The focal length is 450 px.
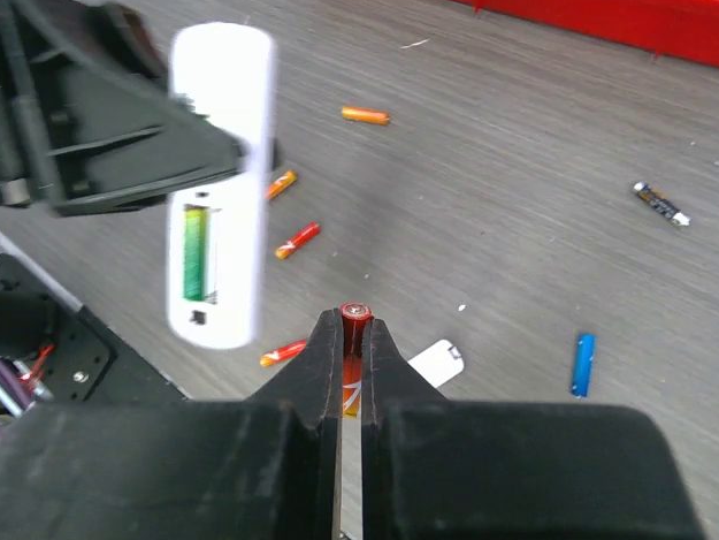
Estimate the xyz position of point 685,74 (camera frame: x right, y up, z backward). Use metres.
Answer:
(0.241, 0.145, -0.329)

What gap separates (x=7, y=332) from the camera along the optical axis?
39.5cm

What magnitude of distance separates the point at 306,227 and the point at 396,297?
9.7cm

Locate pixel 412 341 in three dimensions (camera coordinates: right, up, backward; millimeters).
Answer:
(41, -55, -346)

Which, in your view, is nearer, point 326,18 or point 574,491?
point 574,491

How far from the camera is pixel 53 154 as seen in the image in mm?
184

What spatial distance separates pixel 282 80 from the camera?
1.411 ft

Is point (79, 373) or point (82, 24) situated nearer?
point (82, 24)

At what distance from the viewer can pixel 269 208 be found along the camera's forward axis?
15.95 inches

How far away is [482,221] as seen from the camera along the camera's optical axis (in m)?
0.350

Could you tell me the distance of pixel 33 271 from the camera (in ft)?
1.549

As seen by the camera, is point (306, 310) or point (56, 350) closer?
point (306, 310)

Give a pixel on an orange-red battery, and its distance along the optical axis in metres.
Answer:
(356,312), 0.141 metres

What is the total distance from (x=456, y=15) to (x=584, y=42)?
0.110 m

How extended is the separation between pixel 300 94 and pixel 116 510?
1.418 ft

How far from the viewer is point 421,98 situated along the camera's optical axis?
385 millimetres

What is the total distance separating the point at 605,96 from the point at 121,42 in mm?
330

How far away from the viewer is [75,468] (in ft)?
0.102
